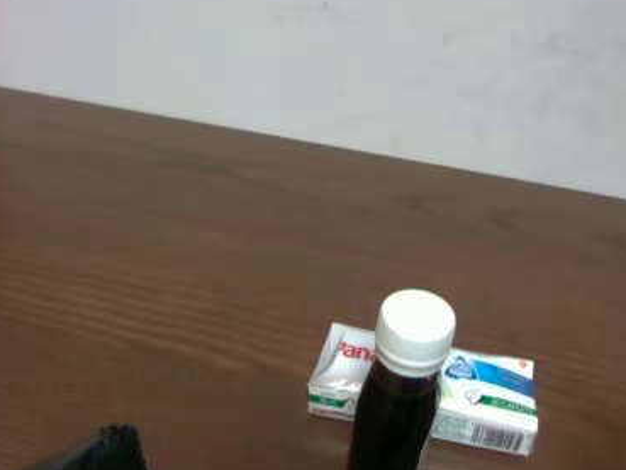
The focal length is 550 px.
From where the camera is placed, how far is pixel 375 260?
1.442 feet

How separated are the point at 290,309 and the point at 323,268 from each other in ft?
0.178

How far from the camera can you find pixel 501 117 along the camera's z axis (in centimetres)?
56.5

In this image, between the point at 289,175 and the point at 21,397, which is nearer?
the point at 21,397

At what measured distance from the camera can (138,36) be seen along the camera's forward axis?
63.4cm

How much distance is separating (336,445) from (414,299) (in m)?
0.115

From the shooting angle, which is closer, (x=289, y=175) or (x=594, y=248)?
(x=594, y=248)

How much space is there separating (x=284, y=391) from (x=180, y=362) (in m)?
0.065

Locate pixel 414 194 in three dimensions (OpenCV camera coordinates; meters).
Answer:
(0.102, -0.040, 0.544)

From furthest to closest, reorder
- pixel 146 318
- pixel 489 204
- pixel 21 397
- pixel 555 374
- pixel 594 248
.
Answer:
pixel 489 204 > pixel 594 248 > pixel 146 318 > pixel 555 374 > pixel 21 397

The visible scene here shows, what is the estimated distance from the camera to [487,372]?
28.6cm

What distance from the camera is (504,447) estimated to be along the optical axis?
27.6cm

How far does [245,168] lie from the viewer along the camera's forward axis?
0.566 m

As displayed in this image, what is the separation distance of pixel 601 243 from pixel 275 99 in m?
0.373

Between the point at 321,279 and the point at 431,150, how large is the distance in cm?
26.2

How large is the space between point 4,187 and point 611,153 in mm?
578

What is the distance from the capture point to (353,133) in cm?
61.9

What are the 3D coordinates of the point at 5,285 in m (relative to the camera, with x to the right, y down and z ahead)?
(-0.199, 0.034, 0.389)

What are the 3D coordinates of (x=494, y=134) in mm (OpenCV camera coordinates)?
(195, -108, 576)

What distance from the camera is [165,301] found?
15.10 inches

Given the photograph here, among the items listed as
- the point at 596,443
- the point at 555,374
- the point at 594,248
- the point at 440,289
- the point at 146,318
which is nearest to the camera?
the point at 596,443

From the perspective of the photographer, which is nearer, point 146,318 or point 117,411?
point 117,411

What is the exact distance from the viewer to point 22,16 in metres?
0.660
